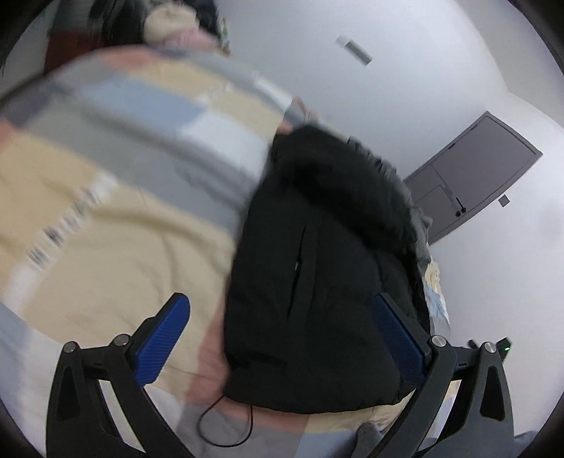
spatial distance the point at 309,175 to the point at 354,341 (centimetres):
27.0
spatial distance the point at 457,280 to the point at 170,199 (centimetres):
177.5
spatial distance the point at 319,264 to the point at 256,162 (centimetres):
23.4
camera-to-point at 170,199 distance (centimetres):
25.2
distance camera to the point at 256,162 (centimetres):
41.1
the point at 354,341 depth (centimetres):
24.9
